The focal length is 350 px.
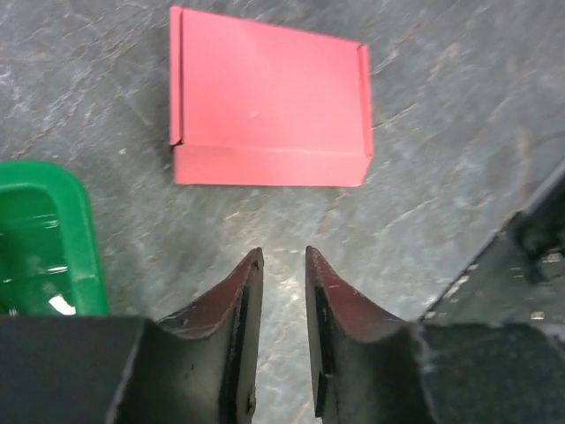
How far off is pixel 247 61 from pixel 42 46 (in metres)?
0.113

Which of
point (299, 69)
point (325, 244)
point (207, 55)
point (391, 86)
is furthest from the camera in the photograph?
point (391, 86)

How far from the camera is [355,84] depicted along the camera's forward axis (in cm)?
23.2

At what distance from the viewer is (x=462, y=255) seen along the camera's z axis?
0.943 ft

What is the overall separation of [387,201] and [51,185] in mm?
213

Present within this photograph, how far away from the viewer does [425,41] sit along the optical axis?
293mm

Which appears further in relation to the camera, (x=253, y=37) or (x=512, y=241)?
(x=512, y=241)

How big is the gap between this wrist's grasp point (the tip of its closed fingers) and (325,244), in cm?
9.8

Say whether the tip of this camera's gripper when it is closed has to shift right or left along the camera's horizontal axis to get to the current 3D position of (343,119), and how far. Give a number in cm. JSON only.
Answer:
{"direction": "right", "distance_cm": 3.9}

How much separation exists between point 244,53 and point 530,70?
0.302 m

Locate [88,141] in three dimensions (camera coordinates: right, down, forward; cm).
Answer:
(-11.3, -4.0, 19.5)

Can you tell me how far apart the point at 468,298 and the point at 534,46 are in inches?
10.43

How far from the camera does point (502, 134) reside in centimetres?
31.8

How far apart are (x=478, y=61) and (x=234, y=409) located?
0.355m

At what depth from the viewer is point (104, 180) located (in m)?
0.196

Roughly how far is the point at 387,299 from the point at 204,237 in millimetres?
142

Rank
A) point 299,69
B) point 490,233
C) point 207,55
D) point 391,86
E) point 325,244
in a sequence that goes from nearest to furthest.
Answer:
point 207,55 < point 299,69 < point 325,244 < point 391,86 < point 490,233

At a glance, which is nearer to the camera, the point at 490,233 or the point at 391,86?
the point at 391,86

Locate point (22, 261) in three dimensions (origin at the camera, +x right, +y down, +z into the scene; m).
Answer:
(-0.138, 0.025, 0.178)

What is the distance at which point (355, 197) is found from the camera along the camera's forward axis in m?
0.255

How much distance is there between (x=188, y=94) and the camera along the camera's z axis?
0.626 ft

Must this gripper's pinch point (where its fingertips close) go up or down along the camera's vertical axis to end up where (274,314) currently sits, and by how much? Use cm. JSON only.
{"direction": "down", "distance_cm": 4.7}

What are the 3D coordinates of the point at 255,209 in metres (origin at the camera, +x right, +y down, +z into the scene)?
(-0.021, -0.002, 0.227)

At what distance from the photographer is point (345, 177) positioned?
0.235 metres

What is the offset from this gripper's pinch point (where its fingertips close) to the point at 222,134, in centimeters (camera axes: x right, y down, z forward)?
(-3.5, -6.4, 4.6)

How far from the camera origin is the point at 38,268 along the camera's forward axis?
18.0 centimetres
